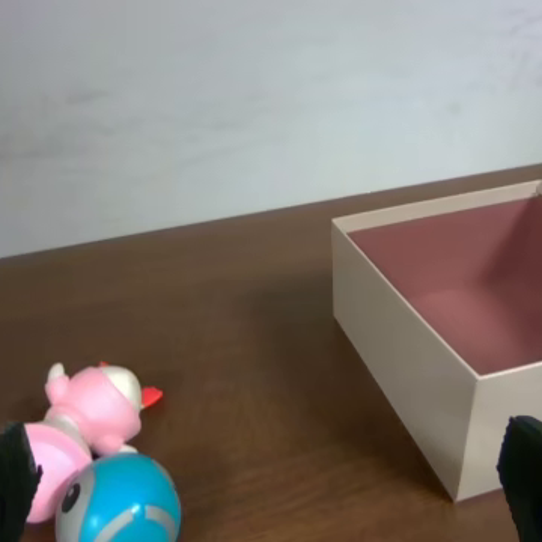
[request] Is the pink toy near (98, 399) to the gripper's left or to its right?
[reply] Left
[request] Is the blue ball near (118, 506) left or right of the gripper, and by how much (inches)?
[reply] Left by 2.7 in
[request] How far forward, along the gripper's axis, is the pink toy near (98, 399) from the tips of the jaws (inches)?
[reply] Approx. 6.6 in
[request] In the tool frame, what's the up/down move from the current aim to the blue ball near (118, 506) (inches)?
[reply] Down by 4.7 in
